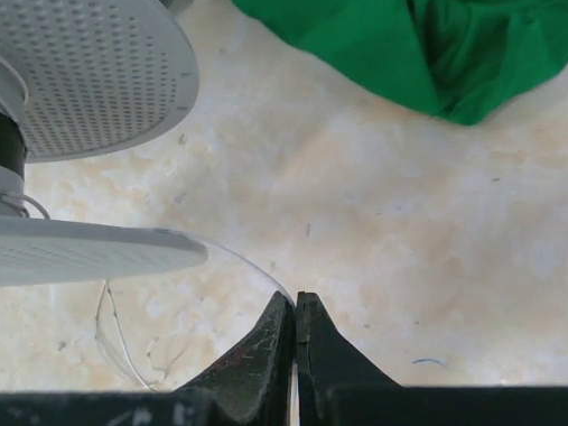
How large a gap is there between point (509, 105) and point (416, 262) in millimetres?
99

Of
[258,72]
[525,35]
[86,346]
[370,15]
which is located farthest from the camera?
[86,346]

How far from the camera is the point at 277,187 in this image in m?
0.30

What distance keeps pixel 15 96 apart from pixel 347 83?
0.18m

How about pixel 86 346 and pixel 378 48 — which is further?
pixel 86 346

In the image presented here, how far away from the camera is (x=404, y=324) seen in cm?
27.3

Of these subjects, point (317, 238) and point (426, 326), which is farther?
point (317, 238)

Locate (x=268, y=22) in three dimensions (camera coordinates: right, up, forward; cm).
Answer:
(-0.8, 10.9, 28.5)

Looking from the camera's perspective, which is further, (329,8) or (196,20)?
(196,20)

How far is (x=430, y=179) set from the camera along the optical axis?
27.1cm

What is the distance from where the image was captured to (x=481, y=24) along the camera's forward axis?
0.25 metres

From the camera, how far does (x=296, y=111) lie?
30.1 cm

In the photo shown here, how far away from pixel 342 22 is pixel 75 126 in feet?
0.48

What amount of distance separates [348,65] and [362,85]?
13mm

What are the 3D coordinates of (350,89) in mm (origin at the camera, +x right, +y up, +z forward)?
(40, 73, 289)

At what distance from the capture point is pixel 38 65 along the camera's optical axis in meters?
0.15

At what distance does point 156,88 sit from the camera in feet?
0.57

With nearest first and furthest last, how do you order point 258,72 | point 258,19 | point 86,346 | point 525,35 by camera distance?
point 525,35 < point 258,19 < point 258,72 < point 86,346

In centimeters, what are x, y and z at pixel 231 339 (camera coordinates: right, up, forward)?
(-3.3, -8.1, 31.0)

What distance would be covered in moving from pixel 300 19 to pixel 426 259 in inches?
5.94

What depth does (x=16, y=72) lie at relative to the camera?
154 mm

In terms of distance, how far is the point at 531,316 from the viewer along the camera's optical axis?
0.819ft

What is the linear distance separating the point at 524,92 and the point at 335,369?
22.0 cm
